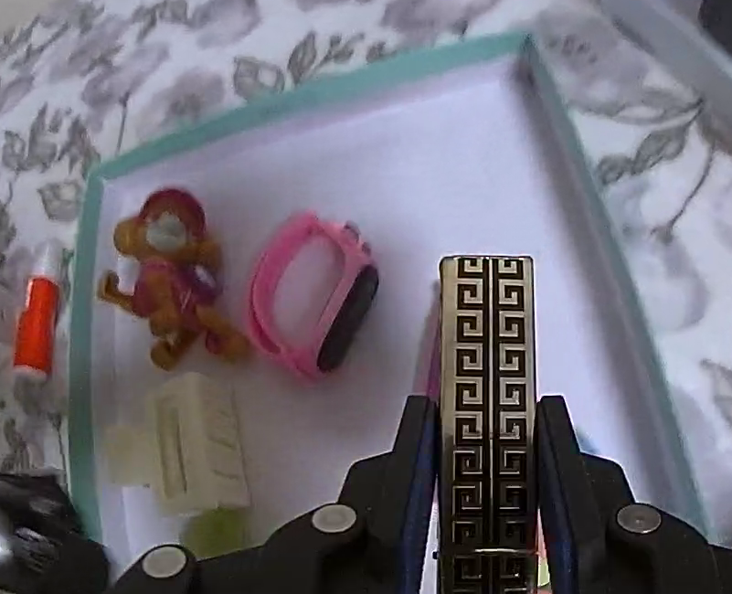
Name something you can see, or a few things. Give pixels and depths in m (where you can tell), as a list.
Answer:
- cream block [190, 435]: 0.195 m
- tray [565, 133]: 0.211 m
- black-and-gold patterned bar [487, 435]: 0.111 m
- pink watch [313, 298]
- white power strip [688, 33]: 0.201 m

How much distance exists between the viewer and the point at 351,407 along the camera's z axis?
214mm

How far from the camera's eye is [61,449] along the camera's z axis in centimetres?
25.1

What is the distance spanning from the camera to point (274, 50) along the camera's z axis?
30.0 cm

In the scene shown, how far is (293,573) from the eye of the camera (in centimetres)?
7.2

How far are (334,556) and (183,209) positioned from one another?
0.616 ft

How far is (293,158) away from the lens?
0.263m

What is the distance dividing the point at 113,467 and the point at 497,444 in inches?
6.29

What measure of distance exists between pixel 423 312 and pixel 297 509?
9.2 centimetres

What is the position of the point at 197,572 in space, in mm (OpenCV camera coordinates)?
(-27, 42, 76)

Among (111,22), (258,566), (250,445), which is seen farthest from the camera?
(111,22)

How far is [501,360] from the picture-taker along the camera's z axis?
4.50 inches

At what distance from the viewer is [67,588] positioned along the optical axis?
0.335ft

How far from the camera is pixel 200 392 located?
20.3 cm

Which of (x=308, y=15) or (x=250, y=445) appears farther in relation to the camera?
(x=308, y=15)

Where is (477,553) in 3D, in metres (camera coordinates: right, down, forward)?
(0.021, 0.053, 0.106)

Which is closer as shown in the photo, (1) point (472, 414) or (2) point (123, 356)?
(1) point (472, 414)

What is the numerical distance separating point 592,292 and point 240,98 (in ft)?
0.693
